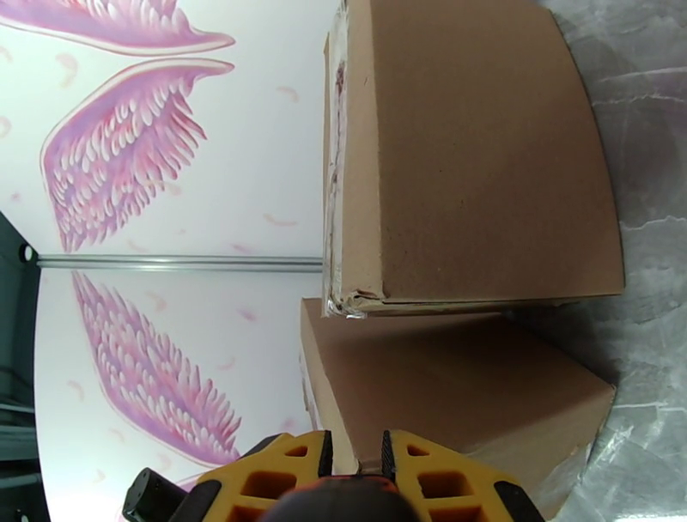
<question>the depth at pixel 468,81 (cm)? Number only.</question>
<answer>15</answer>
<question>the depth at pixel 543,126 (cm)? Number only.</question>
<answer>16</answer>
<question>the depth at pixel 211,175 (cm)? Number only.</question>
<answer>59</answer>
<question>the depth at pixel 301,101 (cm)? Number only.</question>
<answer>45</answer>
